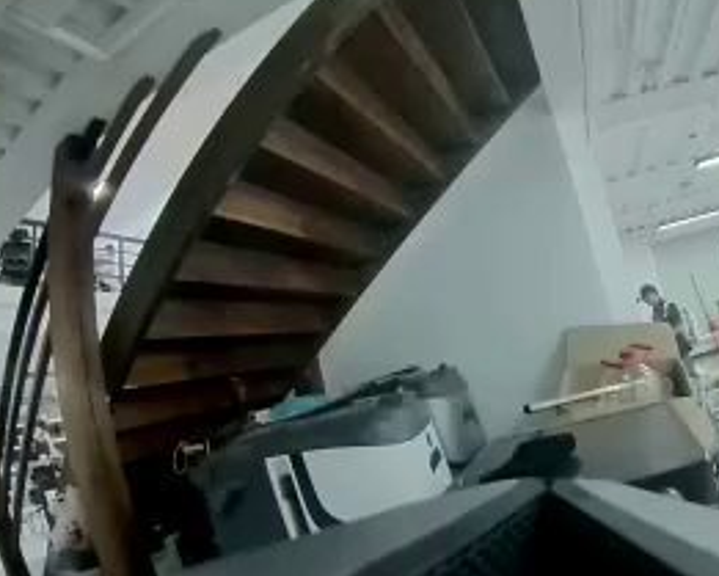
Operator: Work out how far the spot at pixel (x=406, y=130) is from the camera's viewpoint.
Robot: Approx. 1.86 meters.
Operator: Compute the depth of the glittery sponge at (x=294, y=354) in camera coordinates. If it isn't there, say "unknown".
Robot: unknown
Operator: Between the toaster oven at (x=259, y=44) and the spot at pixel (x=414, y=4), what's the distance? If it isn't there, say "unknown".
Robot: unknown
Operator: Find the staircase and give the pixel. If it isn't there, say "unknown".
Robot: (x=342, y=155)
